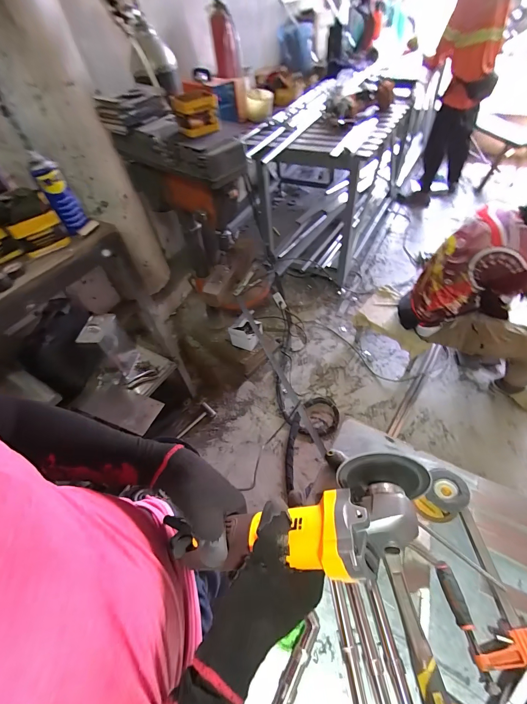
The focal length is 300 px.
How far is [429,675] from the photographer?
14.99 inches

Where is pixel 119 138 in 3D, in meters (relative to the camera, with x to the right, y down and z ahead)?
(-0.558, -0.824, 1.175)

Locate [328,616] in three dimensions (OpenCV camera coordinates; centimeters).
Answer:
(9.7, 39.1, 44.8)

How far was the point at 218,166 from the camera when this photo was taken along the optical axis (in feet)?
3.226

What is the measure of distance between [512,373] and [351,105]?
5.562ft

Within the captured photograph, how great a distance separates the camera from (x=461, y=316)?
1.323 meters

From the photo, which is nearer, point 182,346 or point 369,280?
point 182,346

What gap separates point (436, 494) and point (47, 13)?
7.046 ft

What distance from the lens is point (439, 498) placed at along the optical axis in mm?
518

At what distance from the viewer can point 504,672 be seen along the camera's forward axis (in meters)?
0.398

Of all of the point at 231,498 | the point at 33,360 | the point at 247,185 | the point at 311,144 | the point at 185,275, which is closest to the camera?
the point at 231,498

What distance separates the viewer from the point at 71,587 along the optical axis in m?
0.225

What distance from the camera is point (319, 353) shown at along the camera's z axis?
187.9 centimetres

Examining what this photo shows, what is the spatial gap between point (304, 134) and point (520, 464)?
6.486 feet

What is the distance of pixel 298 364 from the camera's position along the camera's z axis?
1843 millimetres

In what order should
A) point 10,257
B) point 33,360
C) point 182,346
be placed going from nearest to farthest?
point 10,257, point 33,360, point 182,346

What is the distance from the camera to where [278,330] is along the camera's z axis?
6.651 feet

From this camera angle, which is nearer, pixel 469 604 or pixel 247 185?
pixel 469 604

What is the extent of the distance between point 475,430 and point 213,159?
1663 millimetres

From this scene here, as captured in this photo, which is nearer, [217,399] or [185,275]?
[217,399]

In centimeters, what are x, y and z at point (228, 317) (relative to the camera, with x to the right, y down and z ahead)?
(-22.4, -22.4, 196.0)

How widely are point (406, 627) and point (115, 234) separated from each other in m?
1.097

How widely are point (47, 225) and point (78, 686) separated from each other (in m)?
0.934
